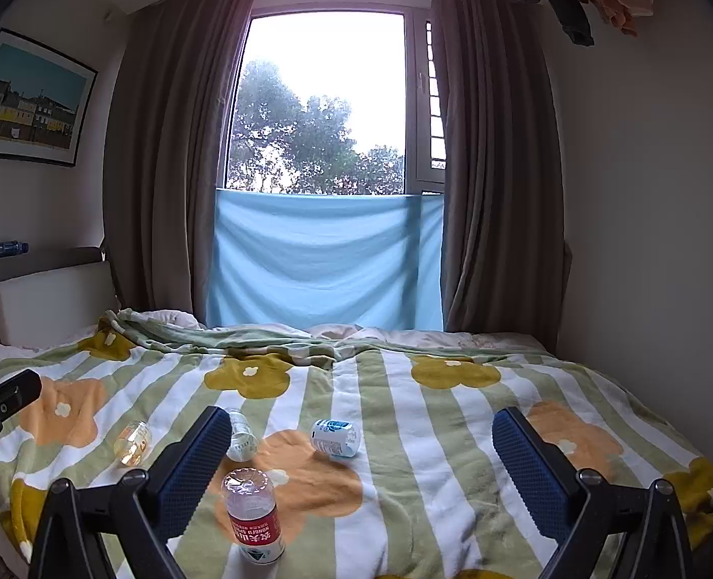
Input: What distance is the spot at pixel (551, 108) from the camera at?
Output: Around 105.7 cm.
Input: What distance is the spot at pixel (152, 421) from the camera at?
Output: Around 53.2 cm.
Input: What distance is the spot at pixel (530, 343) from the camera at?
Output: Around 108.7 cm.
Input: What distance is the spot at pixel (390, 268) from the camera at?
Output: Around 139.9 cm.
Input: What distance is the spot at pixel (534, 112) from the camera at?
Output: Around 109.2 cm.
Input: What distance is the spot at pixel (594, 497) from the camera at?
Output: Around 4.8 cm.
